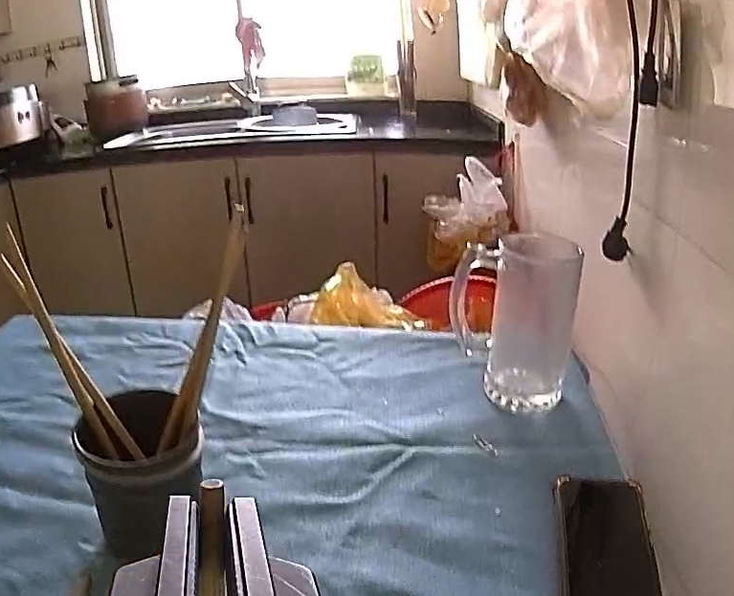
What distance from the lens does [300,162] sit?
5.016 ft

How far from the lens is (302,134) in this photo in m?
1.541

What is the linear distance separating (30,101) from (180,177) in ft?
1.918

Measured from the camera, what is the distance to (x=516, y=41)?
2.355 feet

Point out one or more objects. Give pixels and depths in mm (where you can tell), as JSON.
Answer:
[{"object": "black phone", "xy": [610, 562], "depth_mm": 364}, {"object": "glass mug", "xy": [528, 323]}, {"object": "dark cup", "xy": [138, 481], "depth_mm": 311}]

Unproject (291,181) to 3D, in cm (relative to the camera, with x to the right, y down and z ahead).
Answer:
(-19.3, -31.3, 155.0)

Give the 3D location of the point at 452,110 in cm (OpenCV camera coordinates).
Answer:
(31.0, -62.3, 190.4)

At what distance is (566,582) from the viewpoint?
0.352 m

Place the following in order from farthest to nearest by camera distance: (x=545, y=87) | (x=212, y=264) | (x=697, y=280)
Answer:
1. (x=212, y=264)
2. (x=545, y=87)
3. (x=697, y=280)

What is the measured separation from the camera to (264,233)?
1.613 metres

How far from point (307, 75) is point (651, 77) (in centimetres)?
164.4

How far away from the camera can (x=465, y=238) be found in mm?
1344

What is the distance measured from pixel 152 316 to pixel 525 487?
1.514 meters

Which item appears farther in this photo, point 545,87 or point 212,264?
point 212,264

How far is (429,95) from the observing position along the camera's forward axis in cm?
190.9

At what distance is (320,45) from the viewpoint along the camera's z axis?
199.1 centimetres

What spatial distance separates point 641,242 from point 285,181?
3.465 ft

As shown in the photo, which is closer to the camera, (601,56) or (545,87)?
(601,56)
